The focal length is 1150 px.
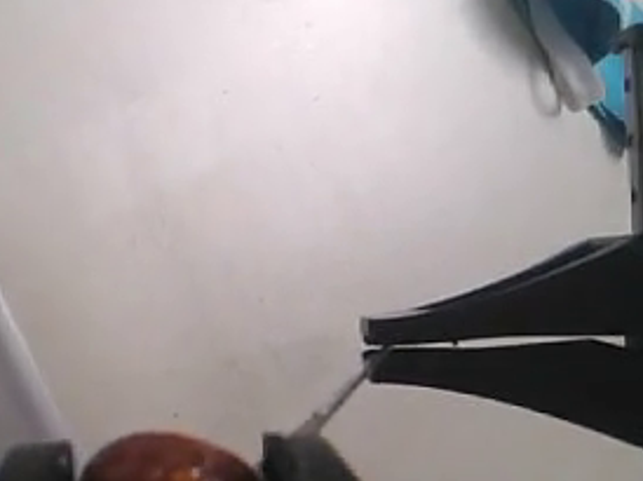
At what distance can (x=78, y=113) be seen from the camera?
321mm

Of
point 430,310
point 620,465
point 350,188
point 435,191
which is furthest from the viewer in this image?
point 620,465

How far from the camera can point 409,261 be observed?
1.503 feet

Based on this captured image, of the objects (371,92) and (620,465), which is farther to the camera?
(620,465)

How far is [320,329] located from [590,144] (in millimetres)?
255

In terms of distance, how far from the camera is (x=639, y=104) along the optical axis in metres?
0.279

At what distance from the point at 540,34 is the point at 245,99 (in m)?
0.225

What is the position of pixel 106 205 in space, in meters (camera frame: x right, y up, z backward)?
(-0.061, 0.010, -0.327)

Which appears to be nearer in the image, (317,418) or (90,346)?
(90,346)

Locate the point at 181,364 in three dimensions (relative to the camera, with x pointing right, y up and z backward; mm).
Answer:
(-42, -38, -346)

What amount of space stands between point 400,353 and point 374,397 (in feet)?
0.450

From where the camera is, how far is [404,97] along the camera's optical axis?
1.540 ft

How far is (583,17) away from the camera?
560 mm

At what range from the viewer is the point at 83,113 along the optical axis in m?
0.322

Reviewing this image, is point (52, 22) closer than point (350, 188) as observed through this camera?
Yes

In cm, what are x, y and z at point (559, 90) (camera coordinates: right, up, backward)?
(11.3, 7.3, -58.3)

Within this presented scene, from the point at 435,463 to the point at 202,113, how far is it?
17.5 centimetres

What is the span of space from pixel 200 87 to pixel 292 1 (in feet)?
0.212

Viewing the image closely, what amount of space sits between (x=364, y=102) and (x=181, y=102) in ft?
0.347

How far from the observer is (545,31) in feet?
1.851

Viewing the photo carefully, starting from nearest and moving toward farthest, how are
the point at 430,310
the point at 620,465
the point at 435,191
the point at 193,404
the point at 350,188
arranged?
the point at 430,310 < the point at 193,404 < the point at 350,188 < the point at 435,191 < the point at 620,465

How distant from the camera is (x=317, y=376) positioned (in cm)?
40.2

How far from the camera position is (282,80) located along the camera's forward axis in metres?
0.403
